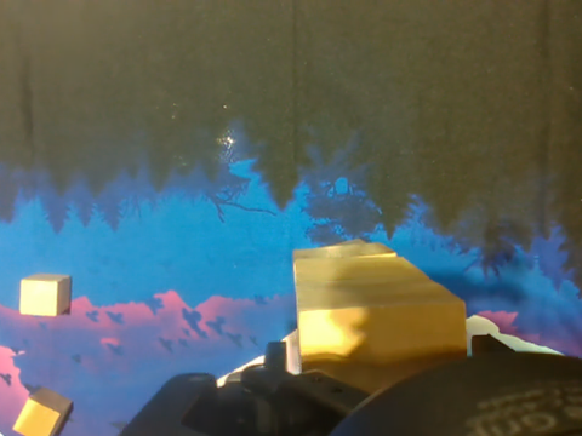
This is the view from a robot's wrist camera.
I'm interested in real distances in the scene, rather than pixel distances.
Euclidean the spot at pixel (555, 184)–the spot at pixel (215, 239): 11.9 inches
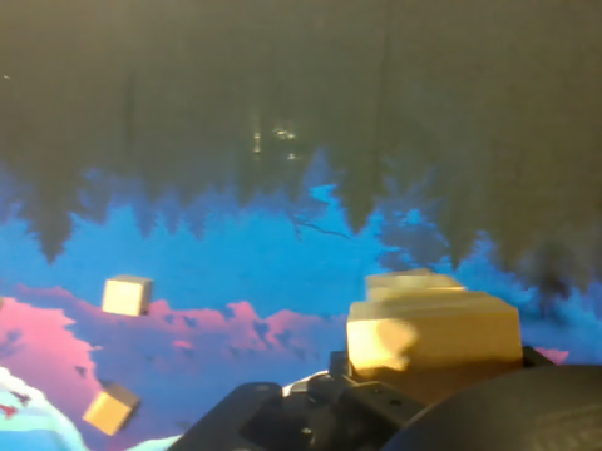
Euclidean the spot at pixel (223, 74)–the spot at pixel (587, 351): 16.7 inches
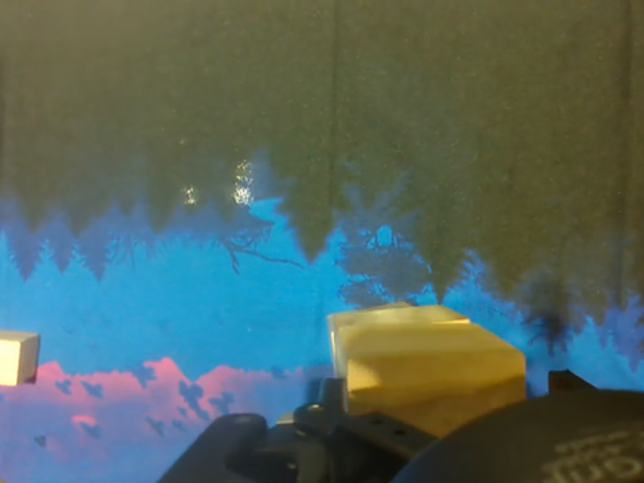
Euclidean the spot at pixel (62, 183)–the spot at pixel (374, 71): 9.1 inches
